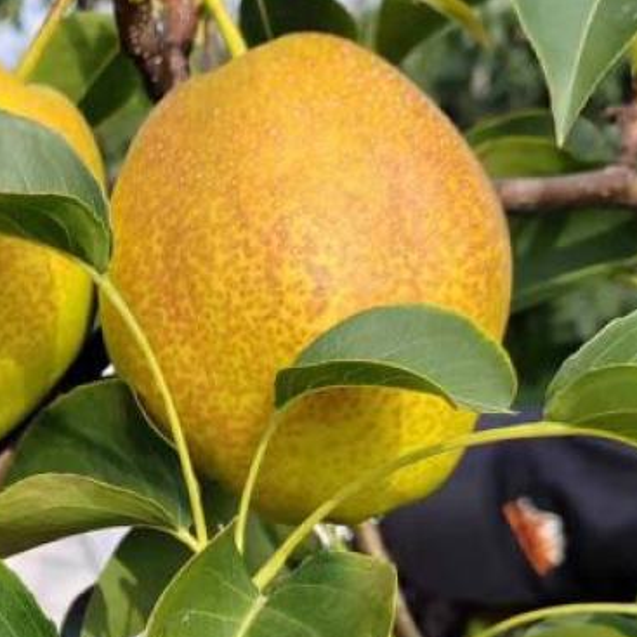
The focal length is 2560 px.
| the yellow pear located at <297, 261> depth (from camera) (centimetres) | 50.7 |
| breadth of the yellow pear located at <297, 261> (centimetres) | 7.9 |
